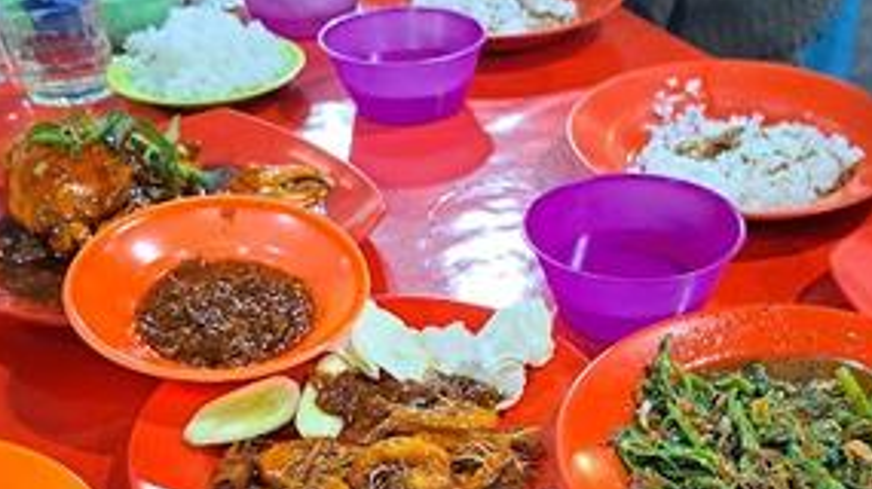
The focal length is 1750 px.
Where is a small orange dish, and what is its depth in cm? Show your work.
Location: (212, 242)
Endpoints: (62, 288), (365, 261)
Apparent size = sqrt((365 - 62)**2 + (288 - 261)**2) = 304 px
Actual size ~ 15.6 cm
Distance from the camera = focal length * actual size / apparent size = 1750 * 15.6 / 304 = 89.8 cm
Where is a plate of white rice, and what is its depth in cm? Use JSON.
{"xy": [745, 136], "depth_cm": 106.2}
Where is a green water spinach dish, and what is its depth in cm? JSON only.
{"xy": [806, 469], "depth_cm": 77.4}
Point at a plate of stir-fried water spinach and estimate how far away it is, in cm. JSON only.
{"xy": [809, 466], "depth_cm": 77.5}
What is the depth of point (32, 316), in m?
0.872
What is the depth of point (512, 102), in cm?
114.1
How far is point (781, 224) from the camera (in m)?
0.992
